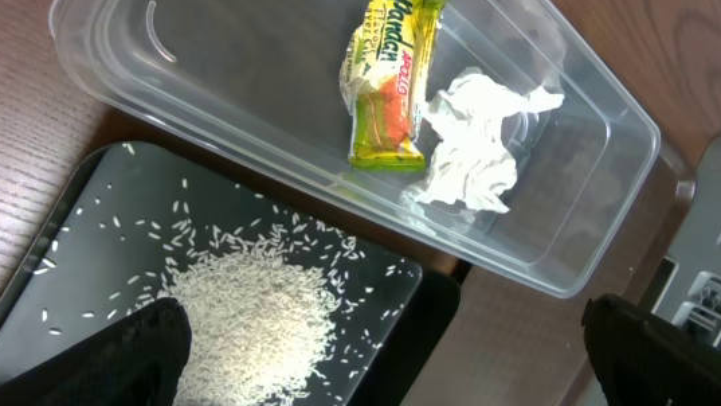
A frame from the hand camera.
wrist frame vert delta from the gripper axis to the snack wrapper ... 22 millimetres up
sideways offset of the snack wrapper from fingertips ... 4 millimetres to the right
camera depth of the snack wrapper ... 247 millimetres
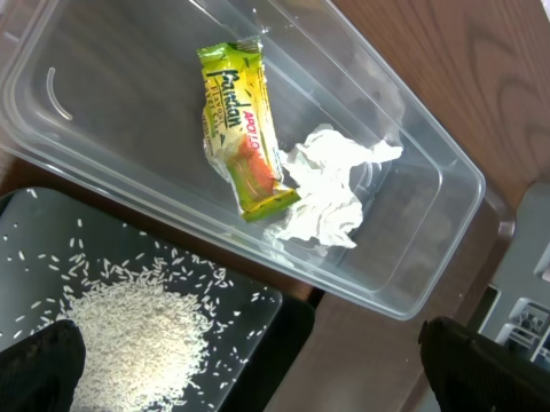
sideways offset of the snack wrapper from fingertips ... 6 millimetres to the left
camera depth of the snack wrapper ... 268 millimetres
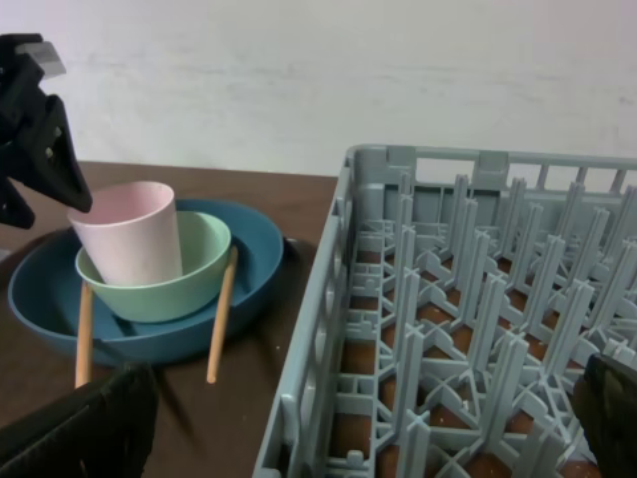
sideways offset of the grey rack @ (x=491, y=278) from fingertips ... 81 millimetres to the right
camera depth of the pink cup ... 297 millimetres
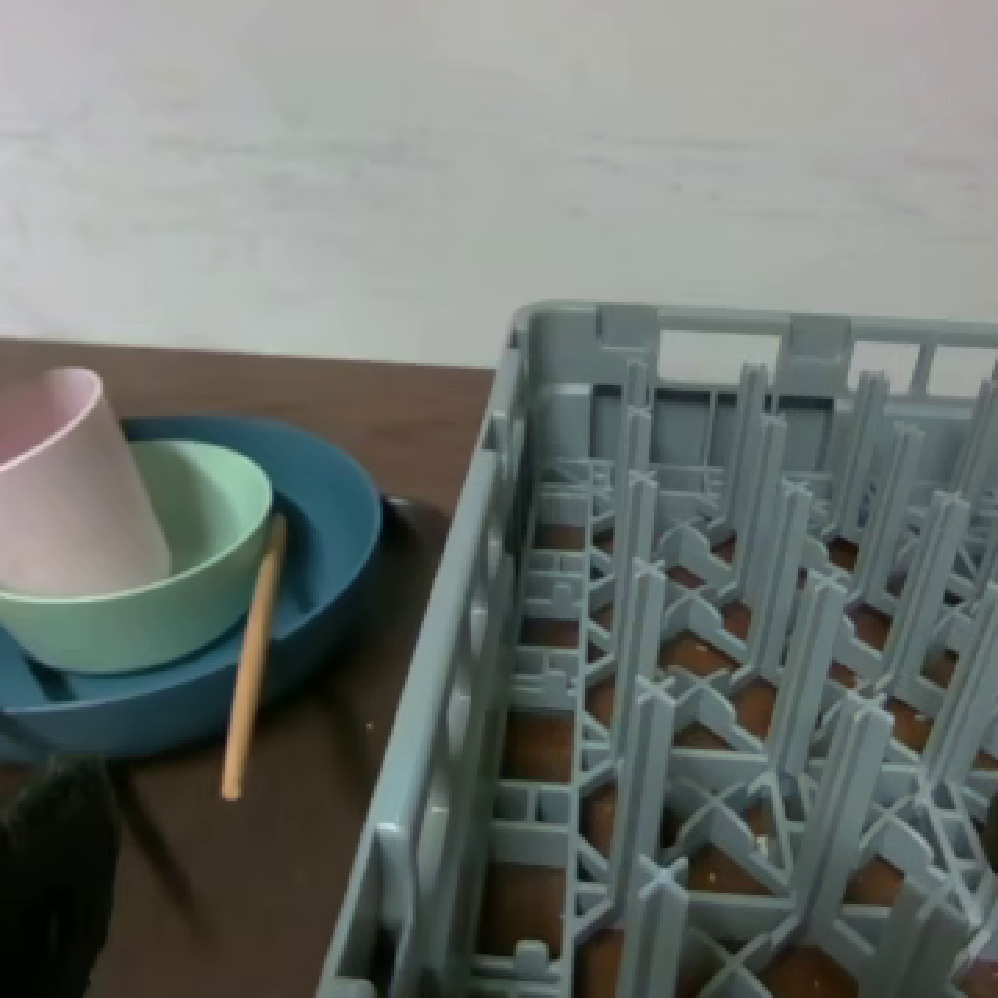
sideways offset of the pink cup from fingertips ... 172 millimetres to the left
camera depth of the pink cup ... 305 millimetres
